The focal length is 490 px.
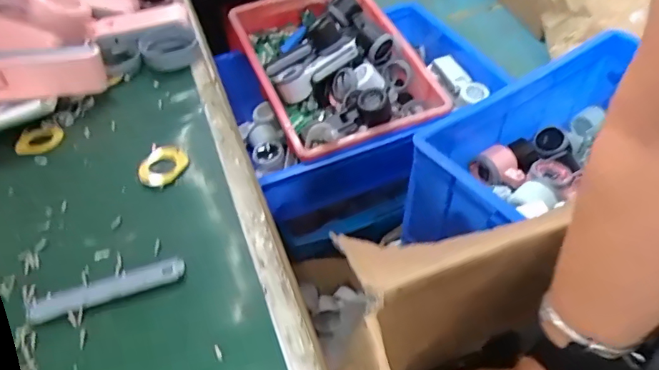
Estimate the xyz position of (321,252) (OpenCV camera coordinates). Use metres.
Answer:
(-0.013, 0.119, 0.860)

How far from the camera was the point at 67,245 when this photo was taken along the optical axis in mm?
346

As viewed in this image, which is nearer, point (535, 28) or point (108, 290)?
point (108, 290)

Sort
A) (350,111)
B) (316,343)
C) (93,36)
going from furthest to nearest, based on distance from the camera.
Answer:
(350,111) > (93,36) > (316,343)

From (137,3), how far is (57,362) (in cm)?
43.1

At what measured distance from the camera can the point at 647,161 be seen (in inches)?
9.74

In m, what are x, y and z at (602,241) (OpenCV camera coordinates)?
(0.153, 0.031, 0.274)

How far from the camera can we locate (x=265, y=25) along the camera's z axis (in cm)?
102.9

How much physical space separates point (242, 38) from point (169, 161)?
684mm

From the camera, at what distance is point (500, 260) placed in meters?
0.347

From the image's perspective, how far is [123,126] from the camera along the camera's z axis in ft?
1.440

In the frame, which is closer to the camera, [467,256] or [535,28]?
[467,256]

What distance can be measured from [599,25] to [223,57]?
1118 millimetres

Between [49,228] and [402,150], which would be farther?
[402,150]

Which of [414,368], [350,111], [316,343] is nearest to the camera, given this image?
[316,343]

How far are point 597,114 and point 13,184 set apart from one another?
3.145 ft

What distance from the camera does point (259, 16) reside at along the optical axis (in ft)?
3.346

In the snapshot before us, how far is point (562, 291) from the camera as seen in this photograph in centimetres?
30.2

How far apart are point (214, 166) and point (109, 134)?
0.109 m

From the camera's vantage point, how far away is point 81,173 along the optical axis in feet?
1.290

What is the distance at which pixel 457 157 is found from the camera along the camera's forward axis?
0.782 meters

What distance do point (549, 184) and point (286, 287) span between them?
0.527 metres

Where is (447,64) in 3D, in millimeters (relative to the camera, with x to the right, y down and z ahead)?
(259, -266, 1081)
